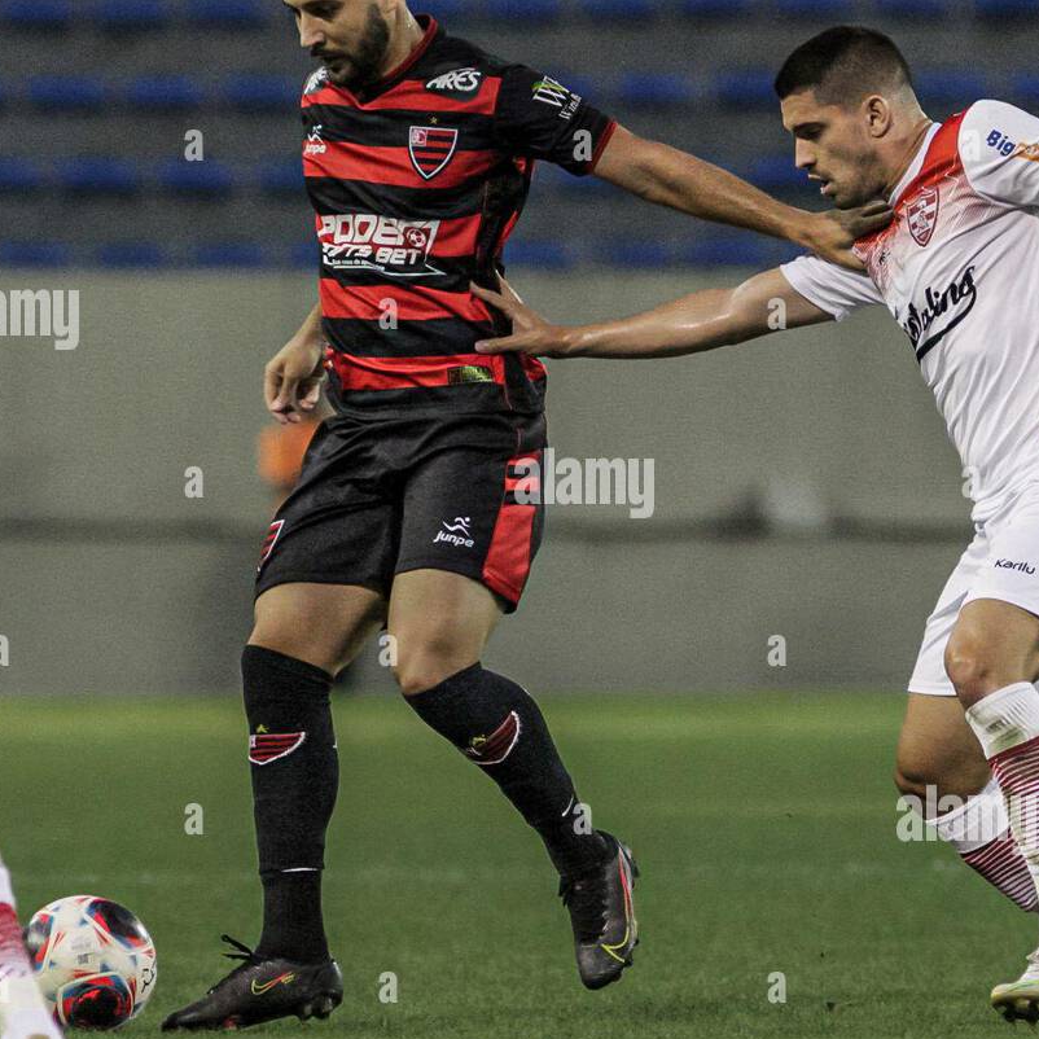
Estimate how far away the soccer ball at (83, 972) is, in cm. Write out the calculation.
Endpoints: (91, 895), (91, 1031)
Physical span: about 25.7 cm
Apparent span = 1031 - 895 = 136 px
Focal length: about 2650 px
Depth = focal length * physical span / apparent span = 2650 * 25.7 / 136 = 500.8 cm
